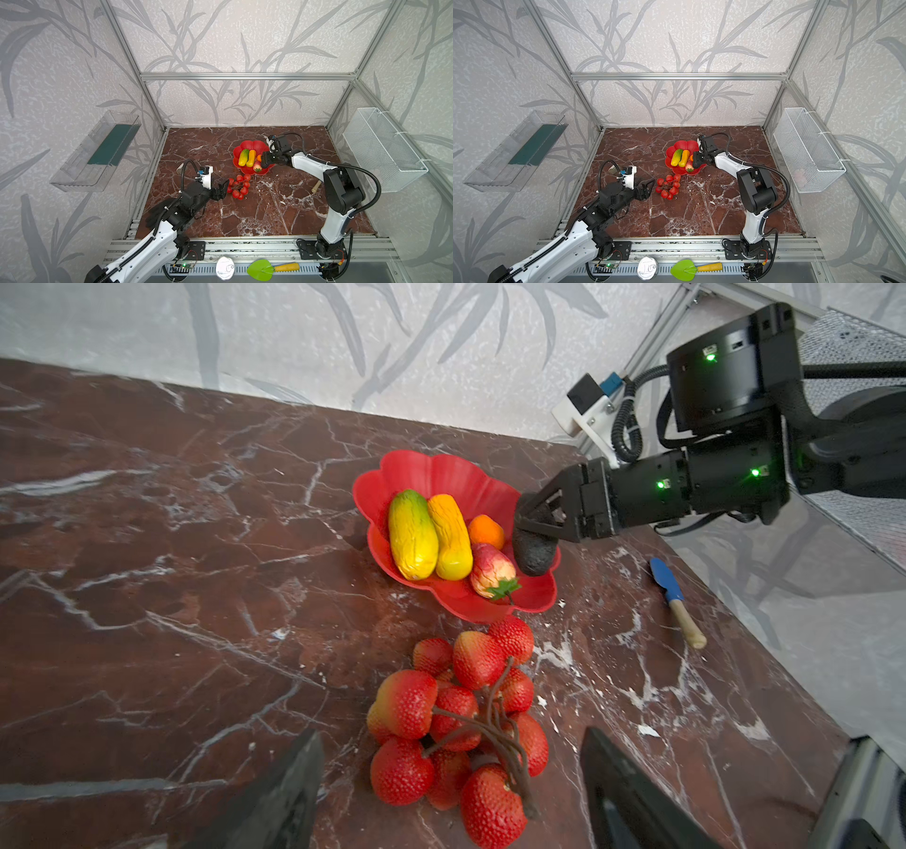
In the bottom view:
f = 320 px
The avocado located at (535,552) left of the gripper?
no
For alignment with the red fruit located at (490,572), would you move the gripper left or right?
right
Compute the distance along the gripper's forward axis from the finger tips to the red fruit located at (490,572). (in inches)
9.4 in
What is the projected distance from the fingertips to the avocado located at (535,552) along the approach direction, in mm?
257 mm
